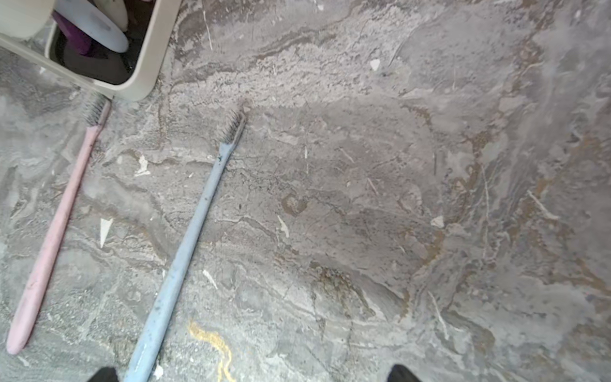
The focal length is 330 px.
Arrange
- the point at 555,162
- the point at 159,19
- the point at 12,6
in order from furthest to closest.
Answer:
1. the point at 159,19
2. the point at 555,162
3. the point at 12,6

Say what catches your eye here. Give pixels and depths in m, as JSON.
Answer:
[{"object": "blue toothbrush", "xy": [181, 262], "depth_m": 0.191}, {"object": "pink toothbrush", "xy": [55, 236], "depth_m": 0.205}]

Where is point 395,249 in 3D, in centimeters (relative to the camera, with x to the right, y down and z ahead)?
(4.7, 3.0, 18.4)

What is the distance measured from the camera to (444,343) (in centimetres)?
17.7

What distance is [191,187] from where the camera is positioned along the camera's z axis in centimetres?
20.2

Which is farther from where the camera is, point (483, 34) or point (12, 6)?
point (483, 34)

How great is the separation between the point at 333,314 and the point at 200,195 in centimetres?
10.5

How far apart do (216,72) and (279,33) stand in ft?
0.15

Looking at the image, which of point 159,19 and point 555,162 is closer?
point 555,162

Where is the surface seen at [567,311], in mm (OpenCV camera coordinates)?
(121, 53, 173)

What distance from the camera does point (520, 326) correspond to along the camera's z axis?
0.571ft

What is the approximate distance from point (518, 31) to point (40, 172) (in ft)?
1.04

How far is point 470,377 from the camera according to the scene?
17.4cm

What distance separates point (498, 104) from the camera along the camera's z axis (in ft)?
0.61

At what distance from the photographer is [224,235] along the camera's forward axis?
0.20m

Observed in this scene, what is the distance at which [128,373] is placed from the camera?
187mm

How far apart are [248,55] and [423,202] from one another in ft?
0.43

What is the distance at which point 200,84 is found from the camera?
0.21m
